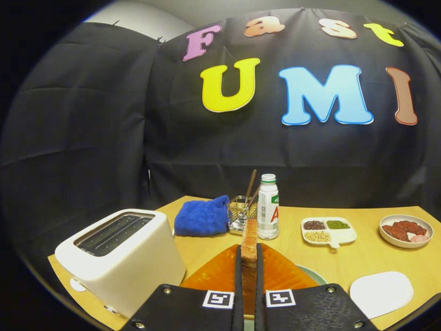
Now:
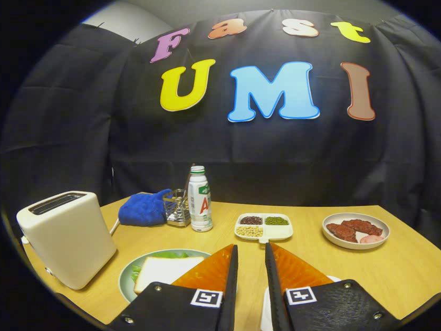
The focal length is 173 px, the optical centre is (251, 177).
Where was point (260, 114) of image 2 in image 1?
[316, 118]
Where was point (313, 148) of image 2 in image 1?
[366, 152]
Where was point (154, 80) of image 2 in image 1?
[192, 79]
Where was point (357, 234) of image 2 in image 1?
[408, 234]
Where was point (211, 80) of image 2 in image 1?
[258, 80]
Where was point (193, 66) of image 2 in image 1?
[236, 64]
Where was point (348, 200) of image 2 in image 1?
[393, 202]
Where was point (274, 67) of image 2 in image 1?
[324, 70]
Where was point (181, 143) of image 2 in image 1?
[231, 145]
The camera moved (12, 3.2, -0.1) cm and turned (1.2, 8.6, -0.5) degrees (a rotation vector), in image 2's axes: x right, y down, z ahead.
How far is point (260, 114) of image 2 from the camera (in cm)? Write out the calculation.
Match in image 1: (316, 118)
Lens distortion: too large to triangulate
Depth by eye ≈ 62.8 cm
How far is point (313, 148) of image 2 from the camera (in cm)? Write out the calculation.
Match in image 1: (366, 152)
Lens distortion: too large to triangulate
Depth by eye ≈ 61.8 cm
